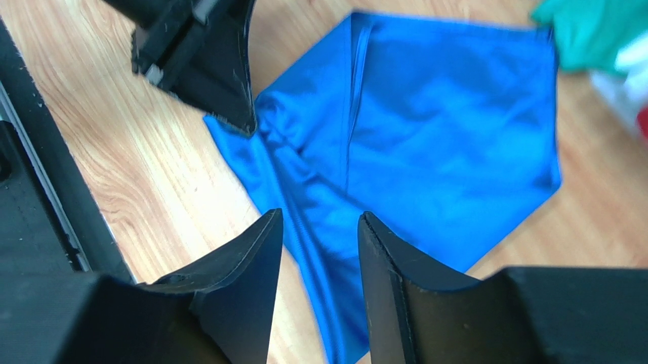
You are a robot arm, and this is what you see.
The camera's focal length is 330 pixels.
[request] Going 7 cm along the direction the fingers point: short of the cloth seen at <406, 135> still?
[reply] Yep.
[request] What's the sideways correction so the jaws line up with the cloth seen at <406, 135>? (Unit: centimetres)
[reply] Right by 7.5 cm.
